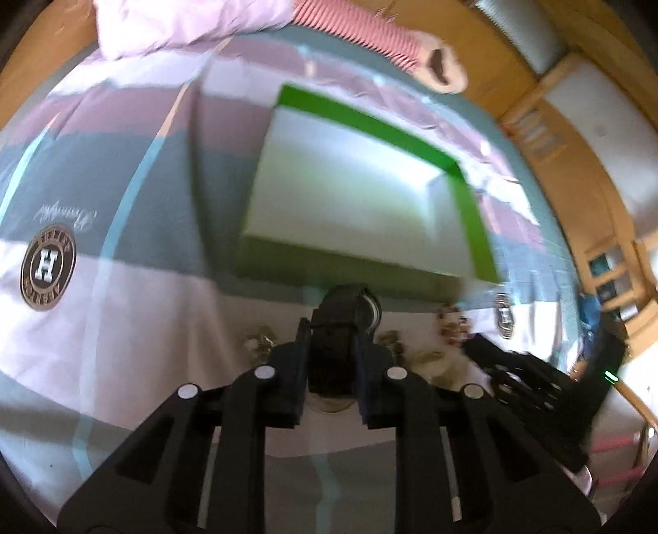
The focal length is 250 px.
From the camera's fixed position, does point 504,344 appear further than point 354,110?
Yes

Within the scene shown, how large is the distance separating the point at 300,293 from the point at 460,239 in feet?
0.757

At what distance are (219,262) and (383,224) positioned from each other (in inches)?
7.49

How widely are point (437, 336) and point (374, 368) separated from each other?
21.9cm

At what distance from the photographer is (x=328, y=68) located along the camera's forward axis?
45.0 centimetres

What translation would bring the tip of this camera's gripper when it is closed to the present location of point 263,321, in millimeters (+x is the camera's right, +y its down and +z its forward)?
(-52, 13, 64)

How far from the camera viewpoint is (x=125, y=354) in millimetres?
134

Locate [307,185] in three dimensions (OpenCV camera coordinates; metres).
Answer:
(-0.024, -0.085, 0.272)

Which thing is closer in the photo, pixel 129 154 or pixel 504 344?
pixel 129 154

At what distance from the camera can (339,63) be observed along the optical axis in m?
0.495

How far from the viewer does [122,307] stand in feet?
0.478

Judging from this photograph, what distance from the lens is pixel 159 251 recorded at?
17.7 centimetres

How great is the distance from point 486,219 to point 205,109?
1.731ft

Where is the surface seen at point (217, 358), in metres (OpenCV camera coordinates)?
(-0.082, 0.072, 0.164)

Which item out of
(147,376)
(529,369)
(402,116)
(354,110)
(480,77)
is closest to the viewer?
(147,376)

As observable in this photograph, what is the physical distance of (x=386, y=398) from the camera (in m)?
0.070

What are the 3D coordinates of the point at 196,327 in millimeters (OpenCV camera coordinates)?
(-100, 50, 168)

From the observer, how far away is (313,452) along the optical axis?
163 millimetres

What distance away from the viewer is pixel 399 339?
9.50 inches

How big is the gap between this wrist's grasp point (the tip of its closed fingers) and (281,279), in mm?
89

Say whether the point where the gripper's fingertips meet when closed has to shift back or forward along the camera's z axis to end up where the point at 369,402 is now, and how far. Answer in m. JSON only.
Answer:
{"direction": "back", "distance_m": 0.062}

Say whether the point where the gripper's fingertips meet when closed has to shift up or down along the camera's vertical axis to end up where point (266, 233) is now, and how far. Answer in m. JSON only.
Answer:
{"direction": "up", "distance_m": 0.061}

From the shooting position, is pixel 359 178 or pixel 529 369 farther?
pixel 359 178

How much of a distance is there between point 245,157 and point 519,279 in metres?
0.537

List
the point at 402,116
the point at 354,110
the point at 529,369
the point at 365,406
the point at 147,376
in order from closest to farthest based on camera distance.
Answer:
the point at 365,406 < the point at 147,376 < the point at 529,369 < the point at 354,110 < the point at 402,116

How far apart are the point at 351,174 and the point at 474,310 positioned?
253 mm

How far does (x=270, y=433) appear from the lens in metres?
0.158
